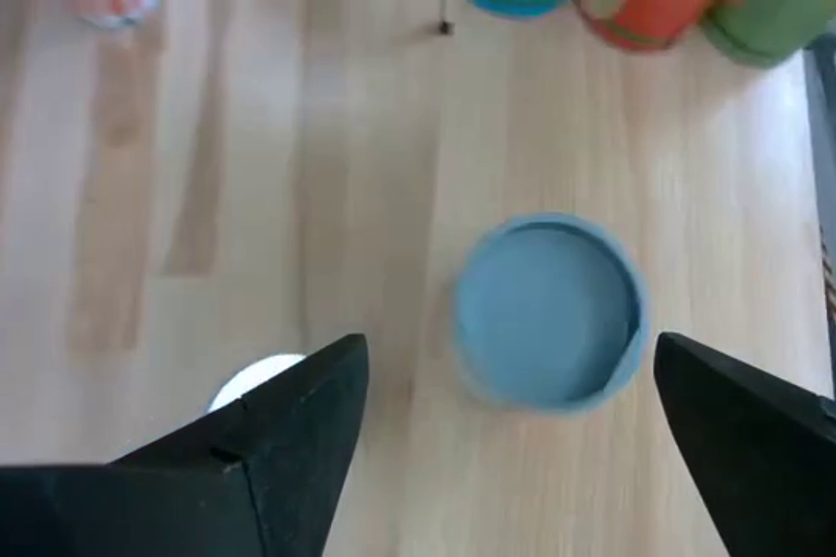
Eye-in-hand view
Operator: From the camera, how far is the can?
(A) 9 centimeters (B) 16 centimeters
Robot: (B) 16 centimeters
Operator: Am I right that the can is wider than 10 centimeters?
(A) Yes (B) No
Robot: (B) No
